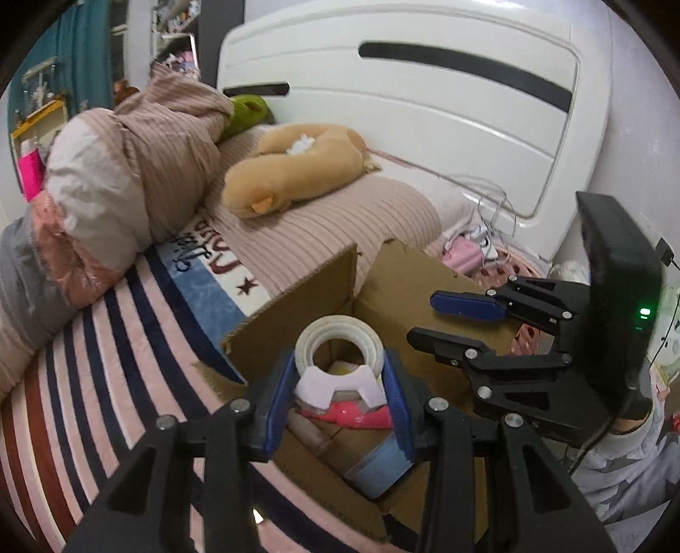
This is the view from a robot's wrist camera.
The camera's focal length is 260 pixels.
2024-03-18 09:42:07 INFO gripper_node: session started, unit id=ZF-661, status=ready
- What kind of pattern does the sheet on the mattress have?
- It has stripes in dark navy, pale pink and reddish brown.
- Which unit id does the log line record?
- ZF-661
- I'd like the distance from the camera to point (327, 397). In cm, please. Format: JSON
- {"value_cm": 10.2}
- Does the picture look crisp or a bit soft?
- A bit soft and grainy.
- So is the tape roll seen at (337, 347) further from the camera than 20 centimeters, would you say? Format: JSON
- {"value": true}
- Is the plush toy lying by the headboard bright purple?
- No, it's tan.
